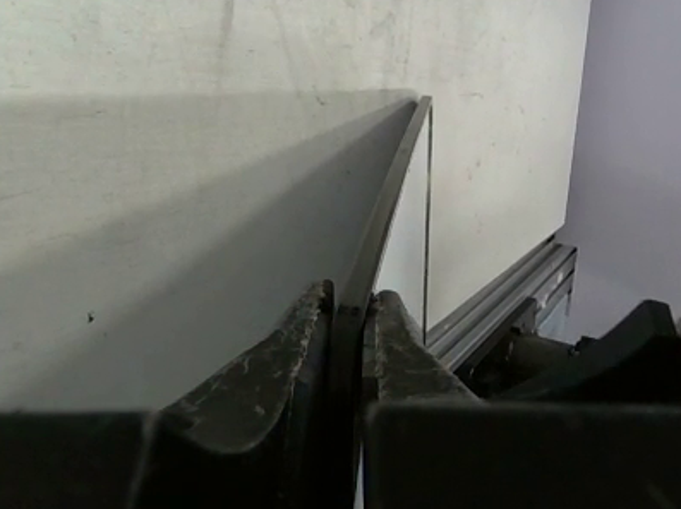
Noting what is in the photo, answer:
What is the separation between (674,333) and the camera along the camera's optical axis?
0.260 m

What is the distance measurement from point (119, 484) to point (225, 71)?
214 mm

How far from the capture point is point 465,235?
484mm

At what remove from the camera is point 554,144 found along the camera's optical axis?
0.672 metres

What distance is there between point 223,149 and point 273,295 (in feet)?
0.236

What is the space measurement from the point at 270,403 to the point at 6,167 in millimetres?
122

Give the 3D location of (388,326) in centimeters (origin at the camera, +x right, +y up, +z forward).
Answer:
(0.8, -1.2, 11.6)

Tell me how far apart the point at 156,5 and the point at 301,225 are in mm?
117

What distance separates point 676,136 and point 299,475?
78.8 cm

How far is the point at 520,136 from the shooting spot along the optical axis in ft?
1.856

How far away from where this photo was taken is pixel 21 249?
7.11 inches

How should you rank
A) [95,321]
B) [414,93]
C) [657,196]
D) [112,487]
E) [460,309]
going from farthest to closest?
[657,196] → [460,309] → [414,93] → [95,321] → [112,487]

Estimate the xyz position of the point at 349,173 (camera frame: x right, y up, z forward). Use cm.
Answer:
(0.5, 3.9, 32.3)

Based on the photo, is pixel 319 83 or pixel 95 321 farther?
pixel 319 83

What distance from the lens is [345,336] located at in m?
0.124

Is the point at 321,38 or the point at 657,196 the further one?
the point at 657,196

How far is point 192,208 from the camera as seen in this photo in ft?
0.768

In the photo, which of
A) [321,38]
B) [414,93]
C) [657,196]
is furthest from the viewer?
[657,196]

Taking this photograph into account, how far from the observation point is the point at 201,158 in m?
0.233

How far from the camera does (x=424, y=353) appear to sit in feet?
0.335

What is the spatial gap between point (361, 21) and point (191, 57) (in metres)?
0.114

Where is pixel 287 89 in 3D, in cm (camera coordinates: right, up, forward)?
(-2.1, 6.6, 26.9)

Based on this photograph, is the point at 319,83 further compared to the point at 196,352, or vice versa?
the point at 319,83
